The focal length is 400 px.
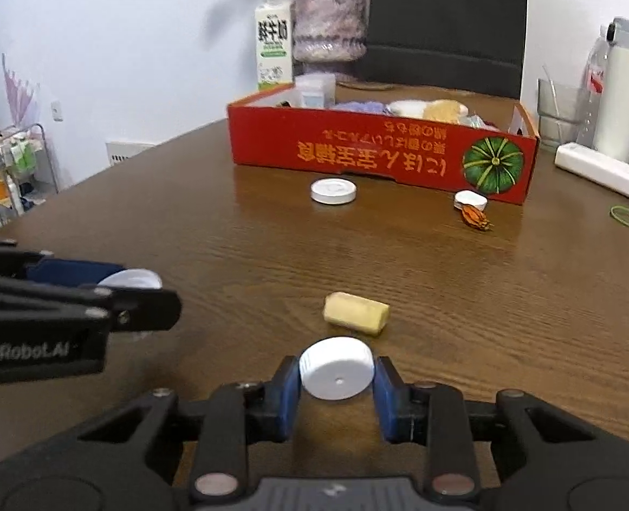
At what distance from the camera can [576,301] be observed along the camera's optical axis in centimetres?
23.6

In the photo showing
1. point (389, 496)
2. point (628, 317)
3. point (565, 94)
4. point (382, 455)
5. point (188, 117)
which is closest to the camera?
point (389, 496)

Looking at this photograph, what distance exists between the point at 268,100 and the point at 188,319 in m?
0.36

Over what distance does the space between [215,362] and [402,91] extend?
0.50 m

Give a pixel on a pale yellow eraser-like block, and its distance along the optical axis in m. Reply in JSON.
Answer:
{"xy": [356, 312], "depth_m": 0.217}

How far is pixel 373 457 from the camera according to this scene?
15.7cm

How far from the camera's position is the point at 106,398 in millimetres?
185

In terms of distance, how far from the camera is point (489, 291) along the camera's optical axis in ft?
0.82

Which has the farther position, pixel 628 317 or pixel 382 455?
pixel 628 317

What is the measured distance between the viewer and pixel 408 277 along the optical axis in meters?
0.27

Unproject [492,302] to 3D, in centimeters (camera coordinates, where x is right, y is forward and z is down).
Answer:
(11.4, 24.0, 2.9)

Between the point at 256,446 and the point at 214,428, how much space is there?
0.341 ft

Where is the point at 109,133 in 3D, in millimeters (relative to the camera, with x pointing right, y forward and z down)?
(-724, 1246, -432)

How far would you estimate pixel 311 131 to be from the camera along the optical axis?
1.332ft

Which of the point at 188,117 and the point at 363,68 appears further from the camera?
the point at 188,117

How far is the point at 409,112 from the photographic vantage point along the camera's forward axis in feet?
1.71

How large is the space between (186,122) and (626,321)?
3.588 ft

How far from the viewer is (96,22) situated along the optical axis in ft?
3.38
